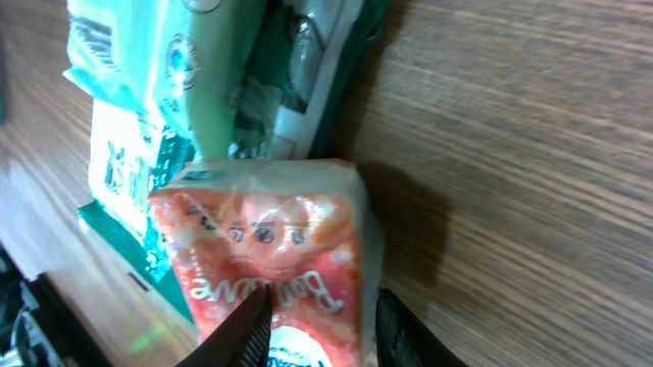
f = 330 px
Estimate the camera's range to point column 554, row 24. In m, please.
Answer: It's 0.071 metres away.
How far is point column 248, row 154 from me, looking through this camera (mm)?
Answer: I'd say 109 millimetres.
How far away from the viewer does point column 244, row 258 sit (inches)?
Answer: Maybe 3.4 inches.
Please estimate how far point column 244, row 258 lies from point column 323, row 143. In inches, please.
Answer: My estimate is 1.7 inches.
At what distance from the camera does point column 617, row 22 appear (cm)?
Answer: 6.5 centimetres.
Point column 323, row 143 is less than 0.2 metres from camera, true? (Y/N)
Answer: Y.
